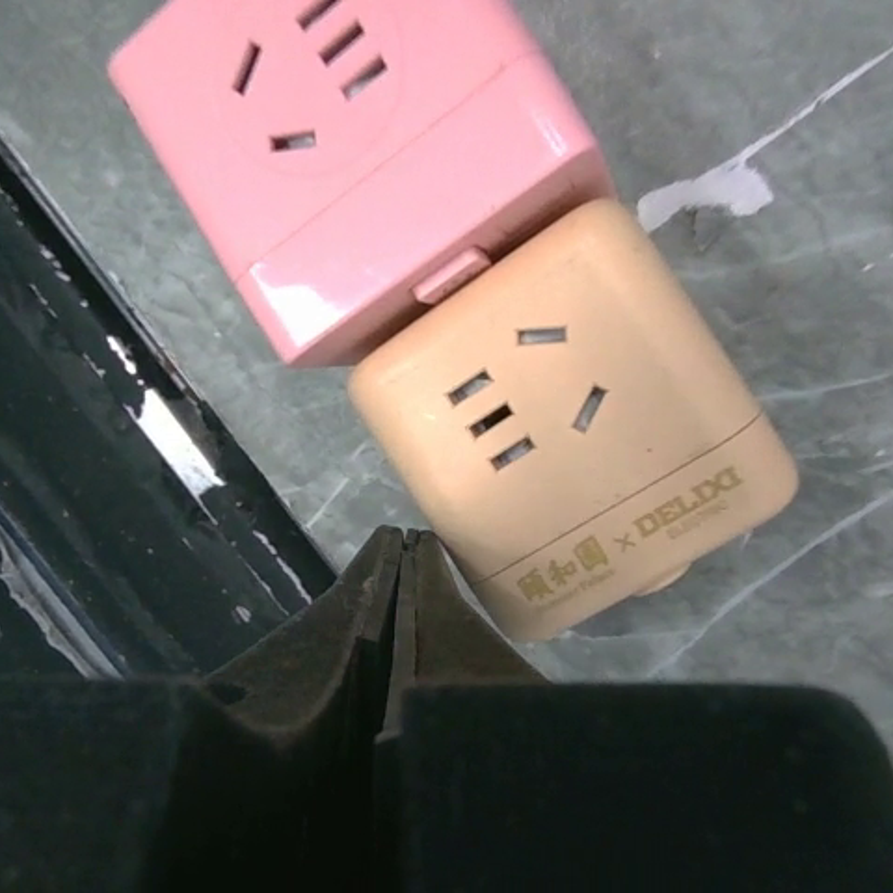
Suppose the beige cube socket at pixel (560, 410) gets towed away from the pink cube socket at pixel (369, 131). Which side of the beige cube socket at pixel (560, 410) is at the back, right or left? left
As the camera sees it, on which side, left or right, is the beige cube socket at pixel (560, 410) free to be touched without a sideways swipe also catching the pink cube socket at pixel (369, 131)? right
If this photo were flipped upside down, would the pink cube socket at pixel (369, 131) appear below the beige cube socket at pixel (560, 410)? yes
